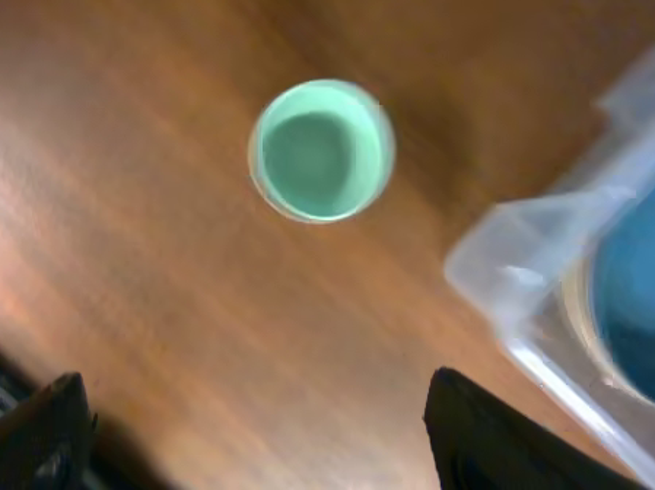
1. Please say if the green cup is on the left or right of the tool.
Right
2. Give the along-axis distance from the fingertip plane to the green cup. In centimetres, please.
About 26.0 centimeters
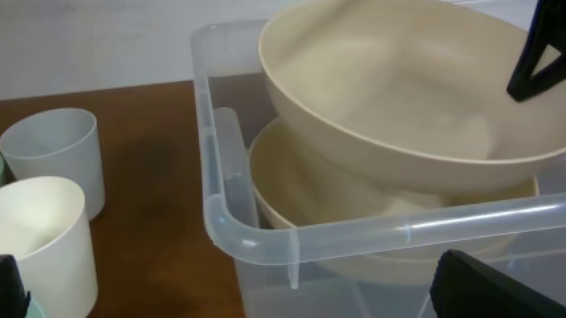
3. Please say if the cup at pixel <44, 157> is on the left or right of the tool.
Left
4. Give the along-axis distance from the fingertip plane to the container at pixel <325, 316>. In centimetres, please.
About 6.7 centimeters
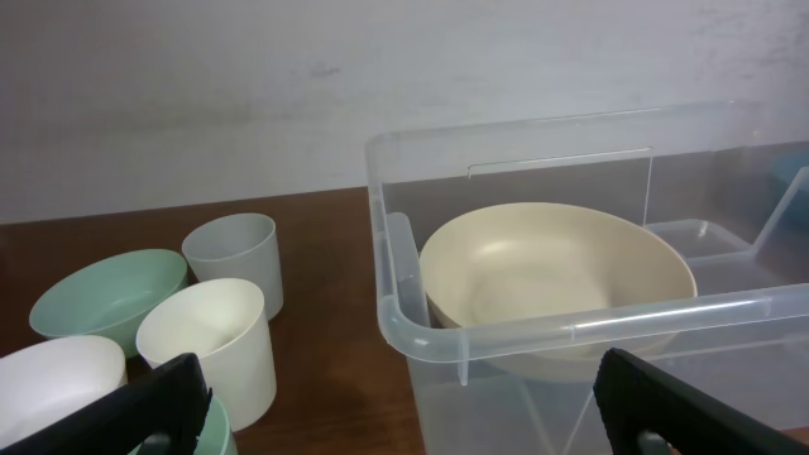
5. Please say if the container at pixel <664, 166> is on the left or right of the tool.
Right
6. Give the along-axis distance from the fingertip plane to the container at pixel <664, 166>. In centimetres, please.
About 33.8 centimeters
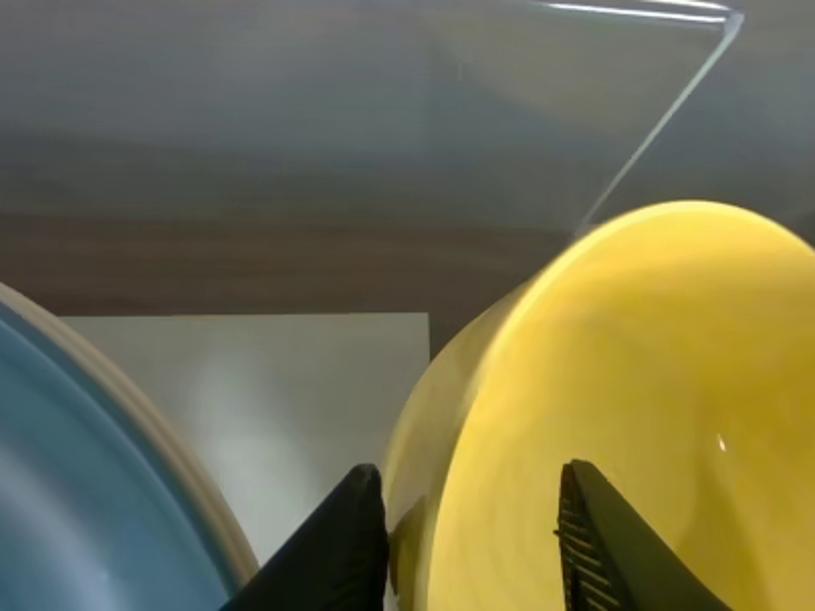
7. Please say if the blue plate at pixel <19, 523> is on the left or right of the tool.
Left
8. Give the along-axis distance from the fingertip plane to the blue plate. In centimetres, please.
About 1.3 centimeters
